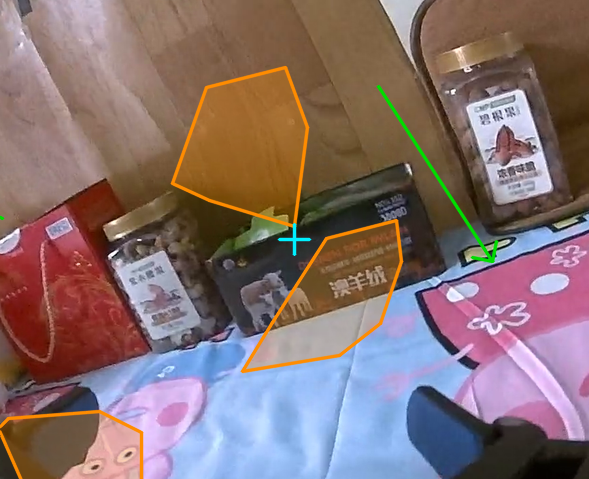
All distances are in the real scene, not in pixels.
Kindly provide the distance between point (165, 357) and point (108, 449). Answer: 6.2 inches
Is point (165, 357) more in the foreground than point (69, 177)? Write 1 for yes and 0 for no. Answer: 1
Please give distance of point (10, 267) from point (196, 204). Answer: 9.6 inches
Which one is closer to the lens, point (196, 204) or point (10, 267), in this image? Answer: Point (10, 267)
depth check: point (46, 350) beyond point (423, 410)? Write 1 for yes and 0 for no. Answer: 1
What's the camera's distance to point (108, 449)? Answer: 14.4 inches
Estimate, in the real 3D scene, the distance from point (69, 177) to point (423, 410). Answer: 24.9 inches
